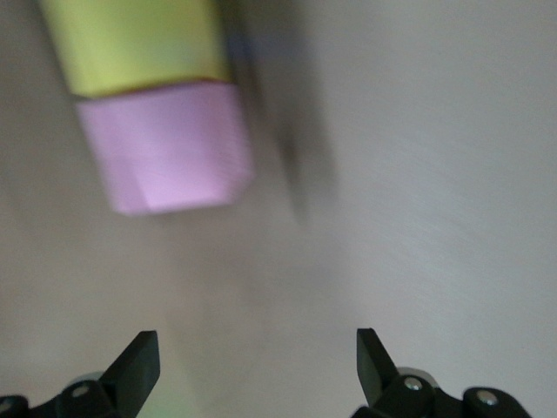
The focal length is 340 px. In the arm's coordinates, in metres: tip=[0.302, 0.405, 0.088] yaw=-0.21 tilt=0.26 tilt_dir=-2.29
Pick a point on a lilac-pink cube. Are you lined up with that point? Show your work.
Lilac-pink cube: at (171, 147)
Where the gripper would land: (280, 249)
Error right in the picture: about -0.045 m
Error up in the picture: about 0.086 m
Picture right, in the arm's axes = (cos(yaw), sin(yaw)) = (cos(-0.21), sin(-0.21)) = (0.978, -0.208)
Picture up, in the arm's axes = (-sin(yaw), cos(yaw)) = (0.208, 0.978)
Move = error right * picture right + error up * picture up = -0.045 * (0.978, -0.208) + 0.086 * (0.208, 0.978) = (-0.026, 0.093) m
Goal = tip + move = (0.302, 0.405) + (-0.026, 0.093) = (0.276, 0.498) m
Length of the move = sqrt((-0.026)^2 + 0.093^2) = 0.097 m
Lined up (within 0.02 m)? 0.097 >= 0.02, so no
